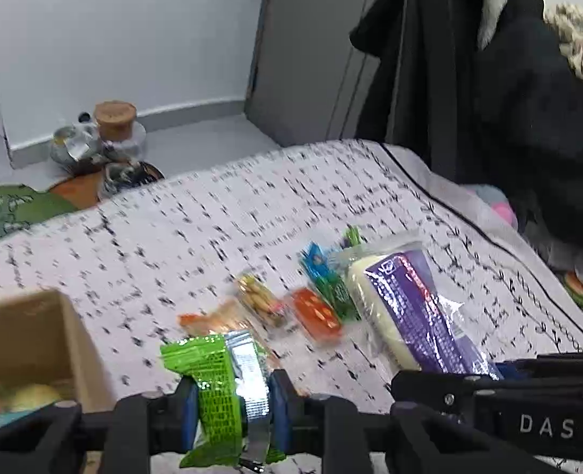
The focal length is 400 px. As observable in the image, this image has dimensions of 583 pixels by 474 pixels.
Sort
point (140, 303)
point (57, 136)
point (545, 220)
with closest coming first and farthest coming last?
point (140, 303), point (545, 220), point (57, 136)

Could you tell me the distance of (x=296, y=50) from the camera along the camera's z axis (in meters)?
1.280

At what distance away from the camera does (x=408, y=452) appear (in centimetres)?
7.4

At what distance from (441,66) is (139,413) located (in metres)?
0.501

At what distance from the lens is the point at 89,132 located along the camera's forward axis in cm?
109.9

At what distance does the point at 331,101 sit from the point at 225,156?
1.363 ft

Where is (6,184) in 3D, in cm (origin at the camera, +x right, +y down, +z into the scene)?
(-89.6, -19.8, 103.4)

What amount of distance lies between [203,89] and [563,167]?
129.9cm

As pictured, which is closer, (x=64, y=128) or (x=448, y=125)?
(x=448, y=125)

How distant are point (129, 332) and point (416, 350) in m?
0.222

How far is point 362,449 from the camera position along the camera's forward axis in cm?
7.3

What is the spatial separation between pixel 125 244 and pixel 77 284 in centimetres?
5.9

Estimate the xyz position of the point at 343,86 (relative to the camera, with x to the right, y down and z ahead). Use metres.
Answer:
(0.170, -0.470, 1.183)

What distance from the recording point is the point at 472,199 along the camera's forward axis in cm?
47.6

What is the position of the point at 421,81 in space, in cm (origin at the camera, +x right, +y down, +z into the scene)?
(19.6, -23.0, 53.7)

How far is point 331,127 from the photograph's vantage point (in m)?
1.274

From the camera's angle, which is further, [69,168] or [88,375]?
[69,168]

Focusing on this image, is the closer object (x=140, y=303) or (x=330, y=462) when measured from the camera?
(x=330, y=462)

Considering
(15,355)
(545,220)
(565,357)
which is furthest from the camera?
(545,220)

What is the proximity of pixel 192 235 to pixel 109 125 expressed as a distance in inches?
36.64

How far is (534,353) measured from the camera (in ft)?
1.169

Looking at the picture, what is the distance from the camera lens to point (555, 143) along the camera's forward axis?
408mm

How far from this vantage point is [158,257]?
0.349m
